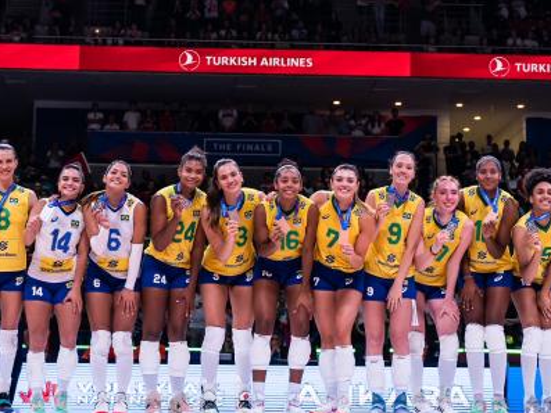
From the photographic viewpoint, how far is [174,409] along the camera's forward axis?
855cm

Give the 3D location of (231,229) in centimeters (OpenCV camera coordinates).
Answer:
(-38, 19, 859)

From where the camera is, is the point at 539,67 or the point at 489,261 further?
the point at 539,67

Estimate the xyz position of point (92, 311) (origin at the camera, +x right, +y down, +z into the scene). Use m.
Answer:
(-1.59, 0.90, 8.75)

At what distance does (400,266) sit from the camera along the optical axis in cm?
885

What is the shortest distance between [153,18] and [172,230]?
18.0 m

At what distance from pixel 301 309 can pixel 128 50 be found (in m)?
15.1

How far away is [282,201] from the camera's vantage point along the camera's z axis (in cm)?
881

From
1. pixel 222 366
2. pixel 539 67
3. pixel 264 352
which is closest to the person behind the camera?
pixel 264 352

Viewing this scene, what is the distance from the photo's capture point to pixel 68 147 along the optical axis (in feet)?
85.6

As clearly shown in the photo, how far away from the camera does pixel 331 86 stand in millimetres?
24911

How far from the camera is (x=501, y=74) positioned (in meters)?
22.7

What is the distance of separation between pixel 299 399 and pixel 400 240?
5.39 feet

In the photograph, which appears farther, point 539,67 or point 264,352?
point 539,67

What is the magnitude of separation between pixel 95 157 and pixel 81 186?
16509mm

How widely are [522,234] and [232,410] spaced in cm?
312

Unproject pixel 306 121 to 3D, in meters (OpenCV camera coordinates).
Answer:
(0.80, -2.24, 26.12)

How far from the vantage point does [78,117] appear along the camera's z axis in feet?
91.5

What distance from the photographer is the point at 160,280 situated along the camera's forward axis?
877 cm

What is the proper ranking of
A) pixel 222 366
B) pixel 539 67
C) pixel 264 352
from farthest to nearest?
pixel 539 67, pixel 222 366, pixel 264 352

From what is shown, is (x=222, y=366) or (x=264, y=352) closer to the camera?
(x=264, y=352)

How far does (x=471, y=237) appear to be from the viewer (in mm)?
8958

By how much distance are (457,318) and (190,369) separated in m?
4.51
